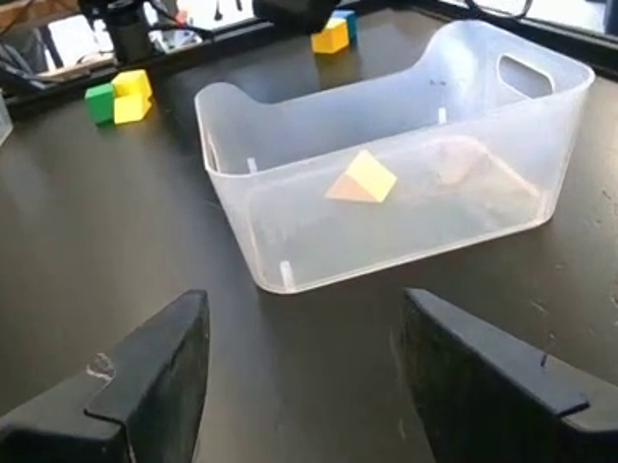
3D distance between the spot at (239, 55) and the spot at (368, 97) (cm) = 29.9
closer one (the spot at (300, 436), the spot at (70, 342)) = spot at (300, 436)
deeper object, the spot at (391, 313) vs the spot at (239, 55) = spot at (239, 55)
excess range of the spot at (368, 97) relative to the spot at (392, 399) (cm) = 15.6
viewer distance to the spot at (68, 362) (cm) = 26.1
